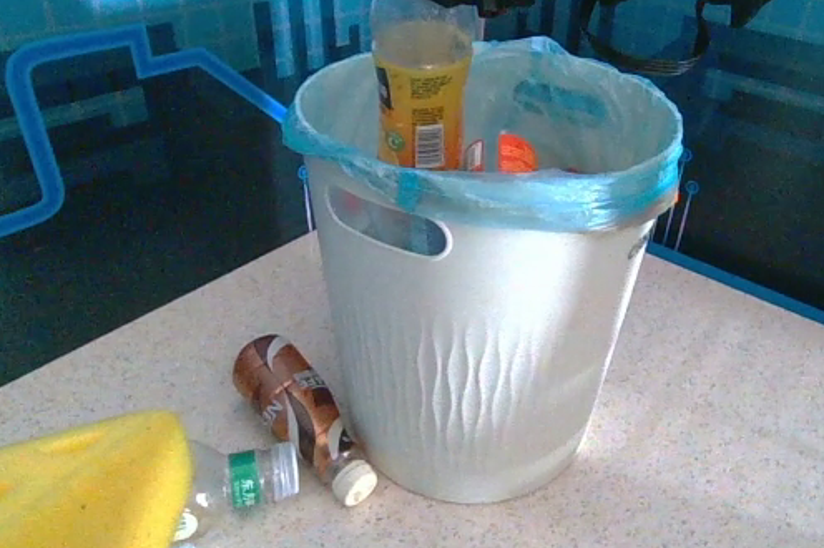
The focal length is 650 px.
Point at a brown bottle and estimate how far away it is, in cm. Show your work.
Position in the image: (294, 406)
Edges: (281, 441), (334, 399)
Size in pixels = sqrt((334 - 281)^2 + (441 - 399)^2) = 68 px
True size ≈ 5.2 cm
Distance = focal length * true size / size in pixels = 650 * 5.2 / 68 = 49.7 cm
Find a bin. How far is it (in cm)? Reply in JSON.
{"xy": [482, 347], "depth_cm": 41.4}
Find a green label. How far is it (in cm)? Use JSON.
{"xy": [241, 475], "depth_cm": 47.1}
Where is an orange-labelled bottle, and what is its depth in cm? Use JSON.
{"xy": [421, 90], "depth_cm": 36.9}
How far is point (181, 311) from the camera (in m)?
0.69
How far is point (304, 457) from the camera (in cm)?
51.3
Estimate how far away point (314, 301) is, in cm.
71.8
